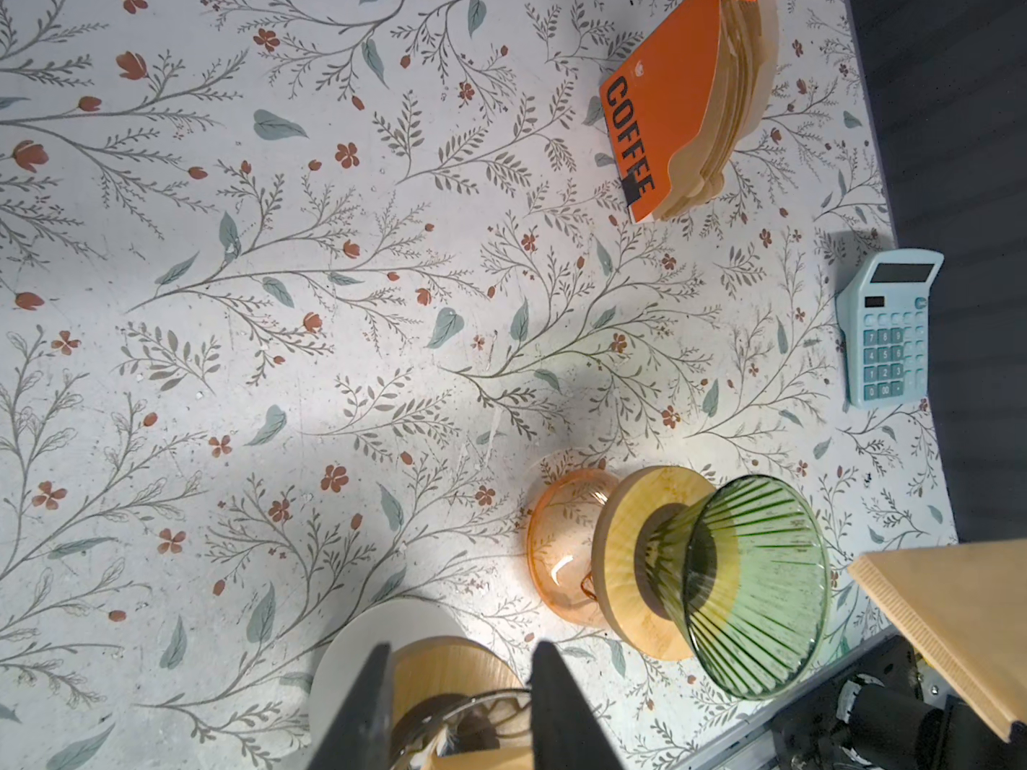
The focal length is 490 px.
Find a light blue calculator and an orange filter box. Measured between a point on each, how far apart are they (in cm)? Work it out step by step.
Light blue calculator: at (888, 327), depth ≈ 49.5 cm
Orange filter box: at (660, 104), depth ≈ 36.1 cm
Gap in the image plane ≈ 32.0 cm
Depth gap = 49.5 - 36.1 = 13.4 cm
Distance = sqrt(gap in the image plane^2 + depth gap^2) = sqrt(32.0^2 + 13.4^2) = 34.7 cm
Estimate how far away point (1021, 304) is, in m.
0.526
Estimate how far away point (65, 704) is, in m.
0.250
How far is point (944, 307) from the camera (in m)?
0.586
